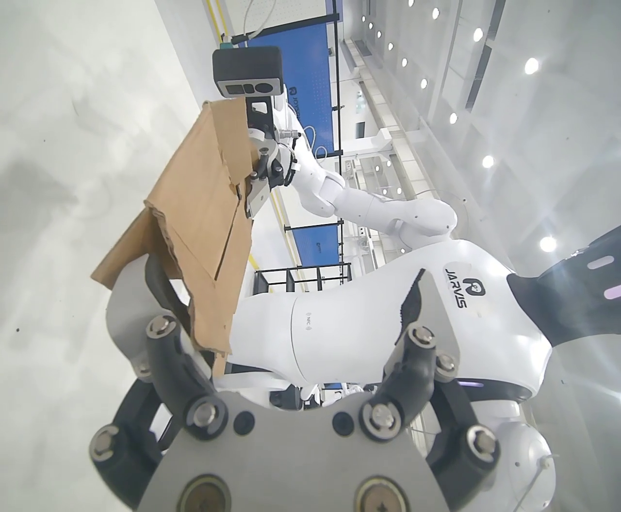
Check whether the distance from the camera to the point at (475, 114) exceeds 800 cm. no
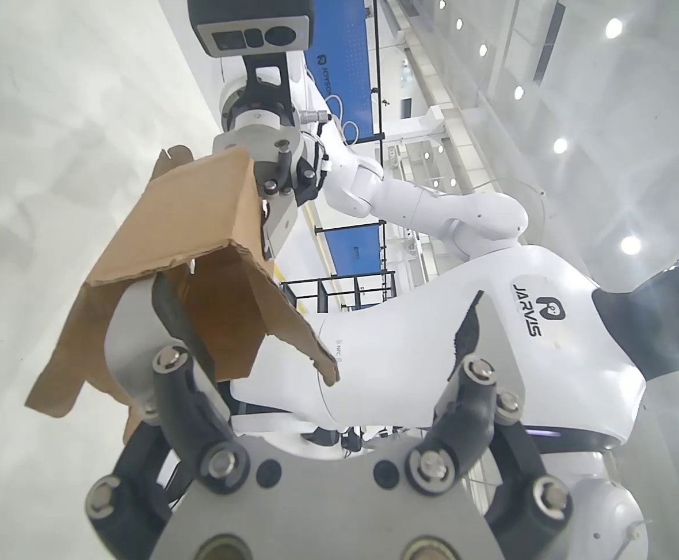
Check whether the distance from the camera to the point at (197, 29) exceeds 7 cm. yes
